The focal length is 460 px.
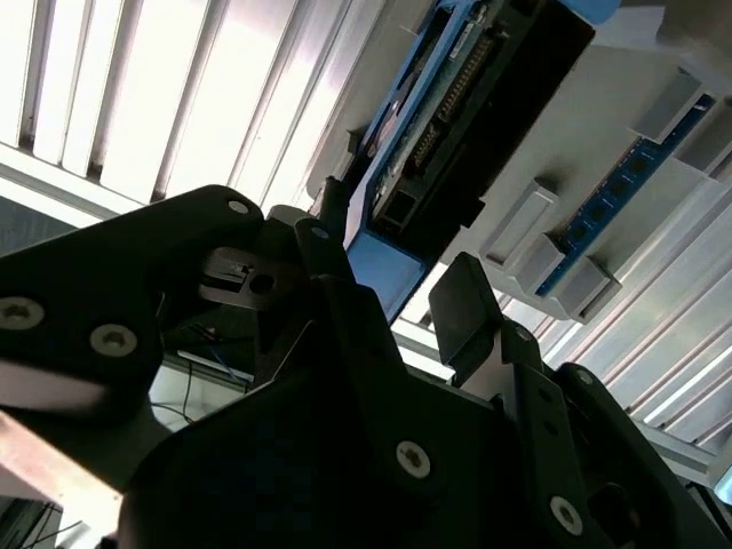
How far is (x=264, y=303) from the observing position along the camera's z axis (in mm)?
108

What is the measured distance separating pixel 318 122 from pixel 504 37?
0.17 meters

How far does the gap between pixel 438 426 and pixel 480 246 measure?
226 mm

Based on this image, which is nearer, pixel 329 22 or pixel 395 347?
pixel 395 347

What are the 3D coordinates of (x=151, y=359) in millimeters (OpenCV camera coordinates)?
(-31, 13, 65)

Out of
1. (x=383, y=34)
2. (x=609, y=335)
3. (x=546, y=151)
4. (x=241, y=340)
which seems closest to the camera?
(x=383, y=34)

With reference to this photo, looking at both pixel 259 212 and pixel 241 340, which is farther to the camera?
pixel 241 340

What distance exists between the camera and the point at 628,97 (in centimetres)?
24.5

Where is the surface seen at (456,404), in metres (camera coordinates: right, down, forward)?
(0.018, 0.026, 0.089)

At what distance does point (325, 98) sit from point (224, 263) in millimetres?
181

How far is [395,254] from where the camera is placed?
0.407 ft

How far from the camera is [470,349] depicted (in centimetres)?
13.1

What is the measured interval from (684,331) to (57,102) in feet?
1.44

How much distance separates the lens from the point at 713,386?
358 mm

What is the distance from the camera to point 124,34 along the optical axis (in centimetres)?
23.8

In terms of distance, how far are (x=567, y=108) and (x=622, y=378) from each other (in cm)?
22.4

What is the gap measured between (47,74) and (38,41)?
0.054 feet

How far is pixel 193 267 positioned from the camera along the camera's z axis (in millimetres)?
94

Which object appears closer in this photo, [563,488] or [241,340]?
[563,488]

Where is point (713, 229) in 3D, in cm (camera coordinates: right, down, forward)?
(22.5, -2.7, 28.9)

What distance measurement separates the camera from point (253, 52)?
241mm

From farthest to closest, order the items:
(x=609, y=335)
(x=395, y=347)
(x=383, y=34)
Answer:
(x=609, y=335), (x=383, y=34), (x=395, y=347)

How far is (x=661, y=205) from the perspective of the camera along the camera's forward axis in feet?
0.90
